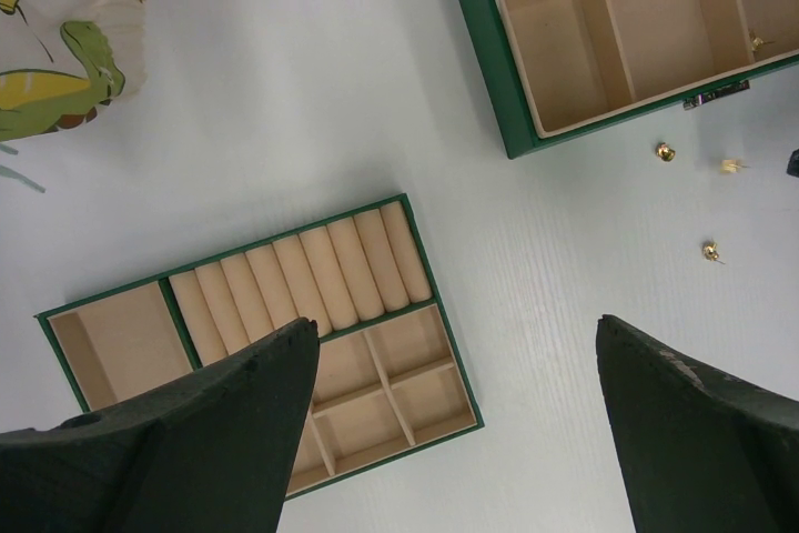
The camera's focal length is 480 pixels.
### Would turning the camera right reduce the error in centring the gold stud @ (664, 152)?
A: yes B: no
A

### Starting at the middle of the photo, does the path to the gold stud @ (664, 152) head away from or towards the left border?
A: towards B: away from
B

